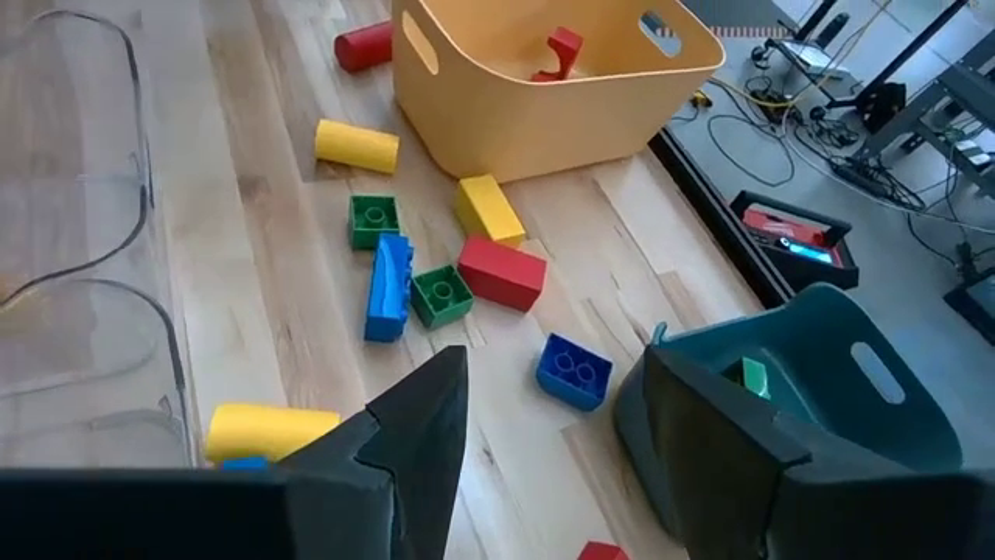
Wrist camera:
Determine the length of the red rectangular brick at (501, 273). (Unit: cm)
About 6.0 cm
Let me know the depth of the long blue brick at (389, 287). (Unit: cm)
About 30.8 cm
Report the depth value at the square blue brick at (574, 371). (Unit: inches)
About 13.1 in
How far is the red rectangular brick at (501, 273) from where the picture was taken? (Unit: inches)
About 13.6 in
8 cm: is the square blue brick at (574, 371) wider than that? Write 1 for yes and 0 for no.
0
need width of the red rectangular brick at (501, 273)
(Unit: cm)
About 4.1 cm
